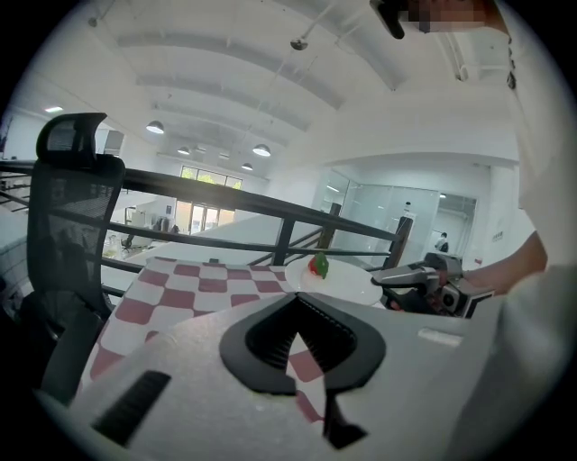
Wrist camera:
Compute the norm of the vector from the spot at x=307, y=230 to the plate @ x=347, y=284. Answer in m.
approx 2.54 meters
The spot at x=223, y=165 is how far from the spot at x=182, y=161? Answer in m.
Roughly 1.81 meters in a straight line.
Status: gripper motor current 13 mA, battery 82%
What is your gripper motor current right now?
13 mA
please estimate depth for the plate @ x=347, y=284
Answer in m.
It's about 0.20 meters away.
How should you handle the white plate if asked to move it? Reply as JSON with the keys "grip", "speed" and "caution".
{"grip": "gently by the rim", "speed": "slow", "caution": "keep it level so what is on it does not slide off"}
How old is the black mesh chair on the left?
Can't tell from the photo.
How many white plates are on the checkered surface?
There is one white plate.
